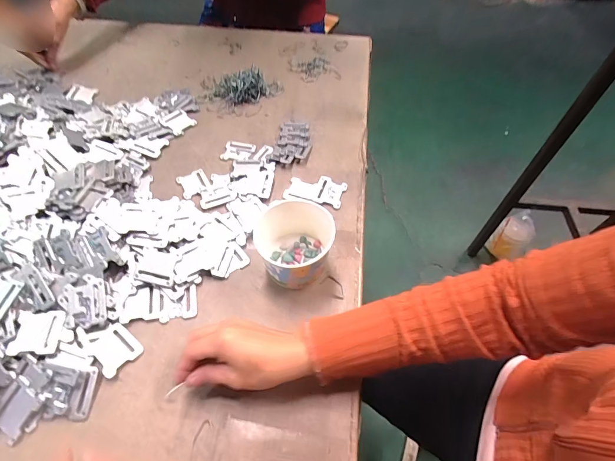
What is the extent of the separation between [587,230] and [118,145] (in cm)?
142.0

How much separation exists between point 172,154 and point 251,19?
1.722ft

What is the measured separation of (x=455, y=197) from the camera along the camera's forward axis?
1654 mm

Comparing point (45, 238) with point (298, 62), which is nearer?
point (45, 238)

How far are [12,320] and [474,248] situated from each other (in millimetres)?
1437

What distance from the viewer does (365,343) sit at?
321 mm

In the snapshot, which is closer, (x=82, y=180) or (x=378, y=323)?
(x=378, y=323)

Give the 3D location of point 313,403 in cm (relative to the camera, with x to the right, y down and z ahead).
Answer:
(0.6, 18.1, 36.3)

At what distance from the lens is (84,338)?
39.7cm

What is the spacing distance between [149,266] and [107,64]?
1.755ft

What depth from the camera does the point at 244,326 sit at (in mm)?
344

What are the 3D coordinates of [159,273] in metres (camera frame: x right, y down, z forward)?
(-0.185, 0.054, 0.432)

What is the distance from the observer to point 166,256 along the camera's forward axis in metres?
0.440

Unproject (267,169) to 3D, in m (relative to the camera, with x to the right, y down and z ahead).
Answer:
(-0.063, -0.097, 0.550)

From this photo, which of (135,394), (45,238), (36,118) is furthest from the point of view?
(36,118)

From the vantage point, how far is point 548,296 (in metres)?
0.271

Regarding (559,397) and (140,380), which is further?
(140,380)

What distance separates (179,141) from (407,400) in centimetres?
54.9

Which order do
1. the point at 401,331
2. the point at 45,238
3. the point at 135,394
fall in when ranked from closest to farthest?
1. the point at 401,331
2. the point at 135,394
3. the point at 45,238

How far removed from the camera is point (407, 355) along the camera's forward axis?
12.82 inches

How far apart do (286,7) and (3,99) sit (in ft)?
1.996

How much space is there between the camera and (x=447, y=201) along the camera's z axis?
5.363ft

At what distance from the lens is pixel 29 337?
381mm
